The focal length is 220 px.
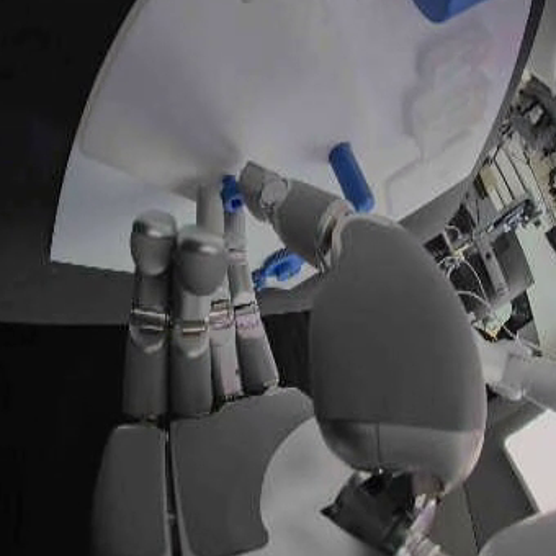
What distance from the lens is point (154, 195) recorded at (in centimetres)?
12.2

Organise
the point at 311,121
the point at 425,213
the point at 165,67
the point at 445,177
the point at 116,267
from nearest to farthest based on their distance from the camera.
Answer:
1. the point at 165,67
2. the point at 311,121
3. the point at 116,267
4. the point at 445,177
5. the point at 425,213

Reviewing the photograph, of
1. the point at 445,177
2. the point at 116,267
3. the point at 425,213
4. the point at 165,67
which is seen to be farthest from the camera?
the point at 425,213

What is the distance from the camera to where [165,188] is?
0.369ft

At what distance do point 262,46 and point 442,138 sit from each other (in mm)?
192

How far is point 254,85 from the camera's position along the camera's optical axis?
0.08m

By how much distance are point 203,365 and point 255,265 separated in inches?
7.66

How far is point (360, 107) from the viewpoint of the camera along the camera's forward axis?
11.6cm

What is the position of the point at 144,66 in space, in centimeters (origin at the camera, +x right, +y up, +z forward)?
(-5.2, 6.5, 5.9)

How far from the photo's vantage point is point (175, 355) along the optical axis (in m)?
0.08

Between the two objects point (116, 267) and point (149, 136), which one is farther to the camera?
point (116, 267)

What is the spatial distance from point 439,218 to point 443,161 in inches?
12.47

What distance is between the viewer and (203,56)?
0.219 feet

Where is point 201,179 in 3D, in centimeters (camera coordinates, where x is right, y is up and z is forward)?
(-4.4, 4.6, 11.8)

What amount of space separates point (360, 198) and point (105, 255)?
0.20 m

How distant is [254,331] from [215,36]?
0.11 m

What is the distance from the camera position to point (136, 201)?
0.395 feet

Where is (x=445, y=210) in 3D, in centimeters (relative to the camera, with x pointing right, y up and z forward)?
(38.3, 12.0, 40.3)

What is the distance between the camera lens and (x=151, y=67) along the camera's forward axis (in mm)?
61

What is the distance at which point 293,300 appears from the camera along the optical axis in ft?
1.99

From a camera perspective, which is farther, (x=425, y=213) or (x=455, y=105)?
(x=425, y=213)

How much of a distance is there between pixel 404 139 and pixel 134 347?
220 mm

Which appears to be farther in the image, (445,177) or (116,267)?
(445,177)
